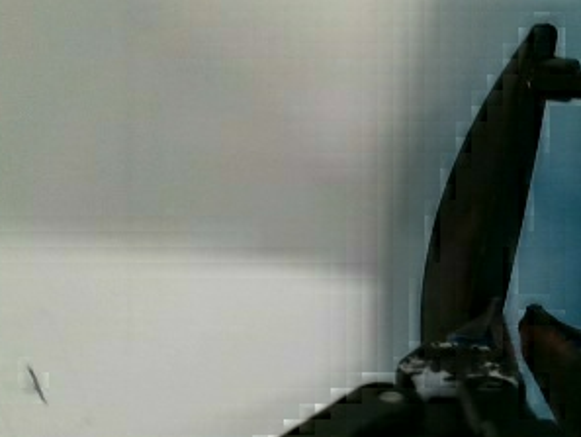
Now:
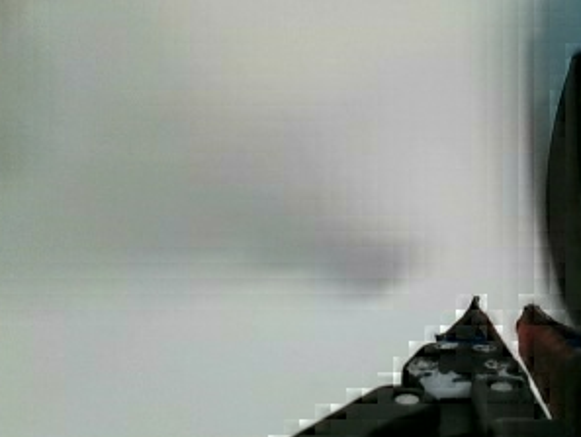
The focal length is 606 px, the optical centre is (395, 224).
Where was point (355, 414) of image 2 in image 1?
on the gripper
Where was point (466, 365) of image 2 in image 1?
on the gripper
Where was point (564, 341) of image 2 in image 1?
on the gripper
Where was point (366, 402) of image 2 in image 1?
on the gripper
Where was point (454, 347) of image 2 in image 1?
on the gripper
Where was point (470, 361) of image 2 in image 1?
on the gripper
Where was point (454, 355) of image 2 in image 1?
on the gripper
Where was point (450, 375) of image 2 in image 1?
on the gripper
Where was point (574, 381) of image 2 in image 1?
on the gripper
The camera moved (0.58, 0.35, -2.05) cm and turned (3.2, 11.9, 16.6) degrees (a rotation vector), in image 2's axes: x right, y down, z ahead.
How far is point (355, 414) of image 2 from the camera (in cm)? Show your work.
Same point in image 1: it moves with the camera, so can't triangulate
Estimated depth ~ 10.2 cm
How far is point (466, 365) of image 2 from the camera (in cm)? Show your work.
Same point in image 1: it moves with the camera, so can't triangulate
Estimated depth ~ 12.4 cm
